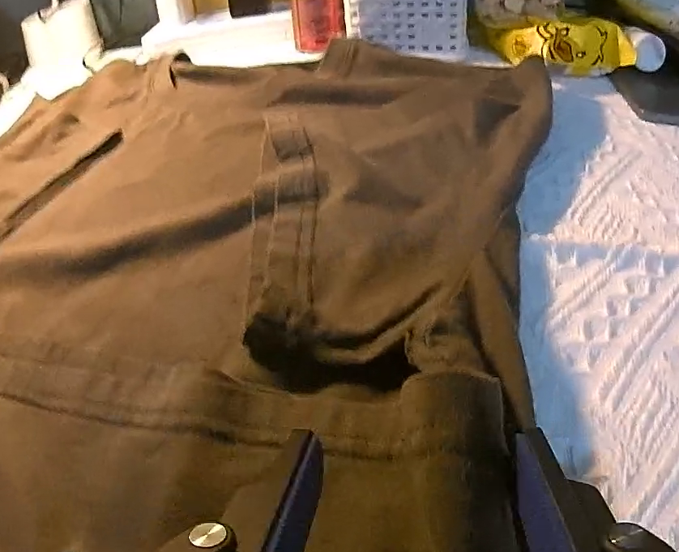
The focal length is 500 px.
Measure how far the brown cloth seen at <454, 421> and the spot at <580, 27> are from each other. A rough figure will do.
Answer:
333 mm
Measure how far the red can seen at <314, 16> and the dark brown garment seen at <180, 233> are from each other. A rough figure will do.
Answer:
258 mm
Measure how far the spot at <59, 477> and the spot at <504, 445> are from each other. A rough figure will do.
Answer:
147 mm
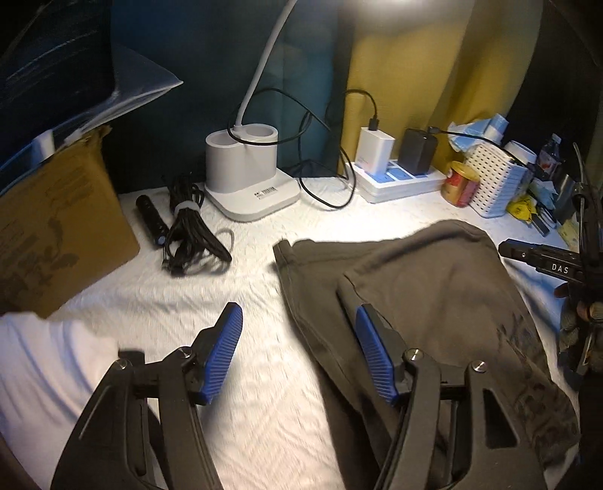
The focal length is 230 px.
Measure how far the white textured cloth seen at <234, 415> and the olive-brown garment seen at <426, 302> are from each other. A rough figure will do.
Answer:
166 mm
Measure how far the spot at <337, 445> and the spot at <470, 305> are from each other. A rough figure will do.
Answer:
163 mm
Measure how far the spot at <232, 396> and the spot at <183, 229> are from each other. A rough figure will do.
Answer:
150 mm
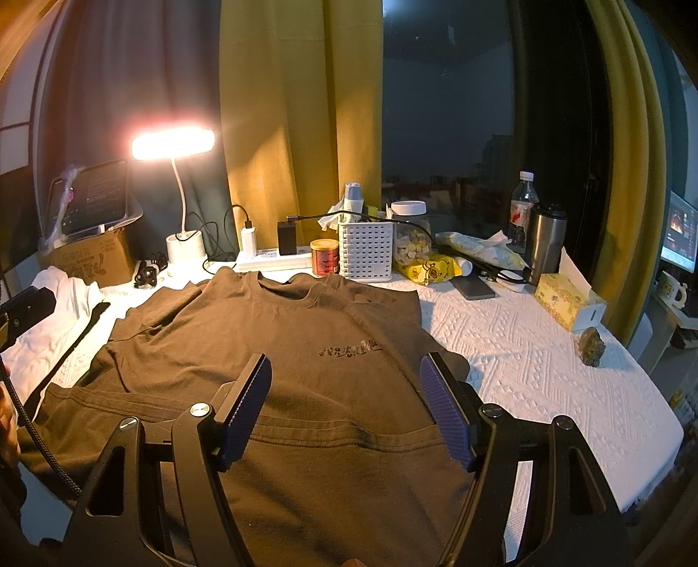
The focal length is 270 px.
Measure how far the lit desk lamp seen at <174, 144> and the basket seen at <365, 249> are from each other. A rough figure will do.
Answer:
411 mm
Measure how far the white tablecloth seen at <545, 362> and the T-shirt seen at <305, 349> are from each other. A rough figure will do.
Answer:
325 mm
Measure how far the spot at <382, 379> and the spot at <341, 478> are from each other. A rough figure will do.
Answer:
123 mm
